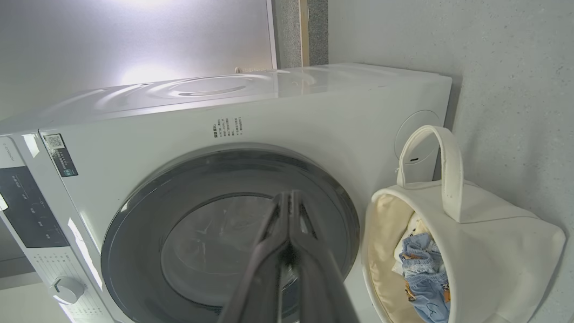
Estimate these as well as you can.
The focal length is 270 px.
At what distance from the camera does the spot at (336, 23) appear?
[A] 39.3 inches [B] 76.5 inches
[A]

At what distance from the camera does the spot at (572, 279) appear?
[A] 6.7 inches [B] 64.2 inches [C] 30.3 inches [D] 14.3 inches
[D]

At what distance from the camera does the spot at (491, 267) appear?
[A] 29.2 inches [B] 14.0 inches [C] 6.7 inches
[B]

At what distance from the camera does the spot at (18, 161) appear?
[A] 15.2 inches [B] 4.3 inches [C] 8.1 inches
[A]

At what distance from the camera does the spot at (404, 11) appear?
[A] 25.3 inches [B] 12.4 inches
[A]

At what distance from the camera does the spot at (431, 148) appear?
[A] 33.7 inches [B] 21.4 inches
[B]

